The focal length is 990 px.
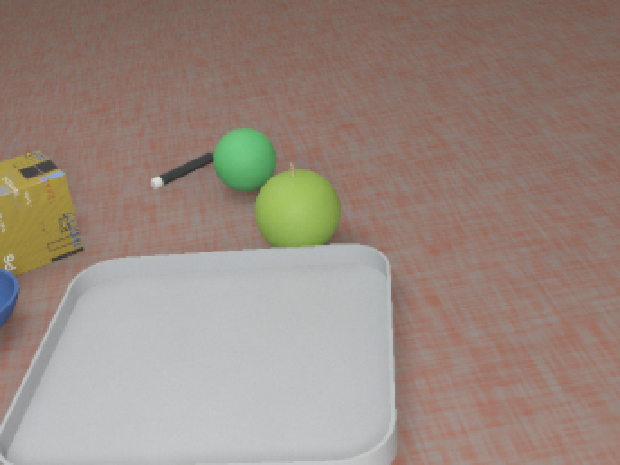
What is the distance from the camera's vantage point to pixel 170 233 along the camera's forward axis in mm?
842

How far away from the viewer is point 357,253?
2.485ft

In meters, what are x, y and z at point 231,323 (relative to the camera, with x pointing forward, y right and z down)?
(0.709, -0.056, 0.065)

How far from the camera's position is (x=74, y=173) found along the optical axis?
3.183ft

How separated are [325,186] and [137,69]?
535 millimetres

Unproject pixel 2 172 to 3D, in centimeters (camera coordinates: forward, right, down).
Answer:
(81.1, -25.7, -5.0)

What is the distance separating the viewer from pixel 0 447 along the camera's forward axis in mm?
599

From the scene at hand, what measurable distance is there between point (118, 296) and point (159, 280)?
0.116 ft

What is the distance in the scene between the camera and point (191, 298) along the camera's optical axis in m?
0.744

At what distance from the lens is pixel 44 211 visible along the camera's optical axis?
0.797 metres

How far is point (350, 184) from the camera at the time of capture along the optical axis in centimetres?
88.5

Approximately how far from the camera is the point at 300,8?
53.93 inches

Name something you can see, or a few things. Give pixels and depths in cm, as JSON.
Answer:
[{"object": "tray", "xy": [211, 377], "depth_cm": 65.7}, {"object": "ball", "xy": [244, 159], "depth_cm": 85.9}]
